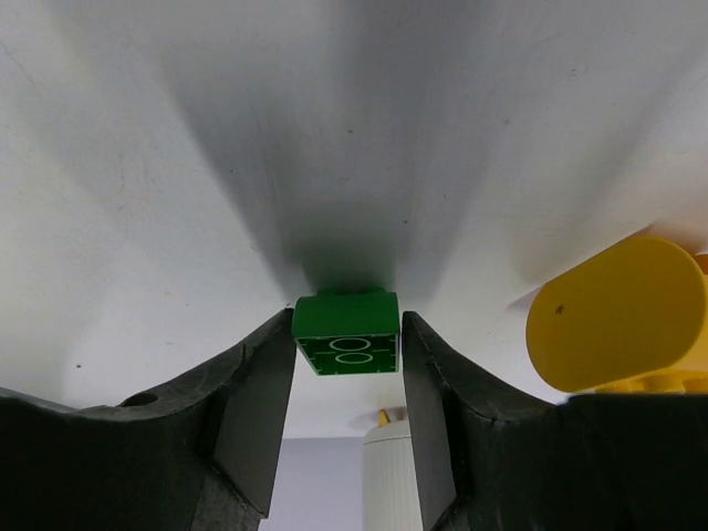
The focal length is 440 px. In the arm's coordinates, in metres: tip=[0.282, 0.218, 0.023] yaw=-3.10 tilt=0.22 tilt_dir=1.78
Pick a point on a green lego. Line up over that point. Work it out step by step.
Green lego: pixel (345, 334)
Spot straight below the gripper: (347, 317)
Error right in the picture ~ 0.000 m
Error up in the picture ~ 0.022 m (measured parallel to the ground, though from here the point appears below the landing spot)
Picture right, in the arm's axes = (cos(yaw), sin(yaw)) = (cos(-3.10), sin(-3.10)) = (-0.999, -0.042)
Picture up, in the arm's axes = (-sin(yaw), cos(yaw)) = (0.042, -0.999)
Move = error right * picture right + error up * picture up = 0.000 * (-0.999, -0.042) + 0.022 * (0.042, -0.999) = (0.001, -0.022) m
Target = tip + move = (0.282, 0.218) + (0.001, -0.022) = (0.283, 0.196) m
Distance to move = sqrt(0.001**2 + (-0.022)**2) = 0.022 m
Lined up before moving (within 0.02 m)? 0.022 >= 0.02, so no
